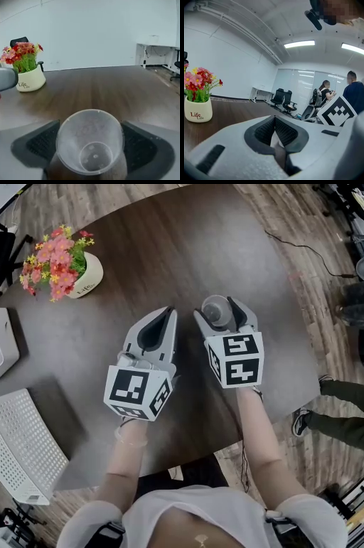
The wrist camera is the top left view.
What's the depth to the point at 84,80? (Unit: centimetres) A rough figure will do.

36

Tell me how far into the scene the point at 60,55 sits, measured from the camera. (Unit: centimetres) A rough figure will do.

239

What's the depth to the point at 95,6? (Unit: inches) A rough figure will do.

64

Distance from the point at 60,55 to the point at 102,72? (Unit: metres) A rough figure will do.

2.36

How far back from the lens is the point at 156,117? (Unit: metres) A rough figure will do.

0.17

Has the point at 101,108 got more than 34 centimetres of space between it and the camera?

No.

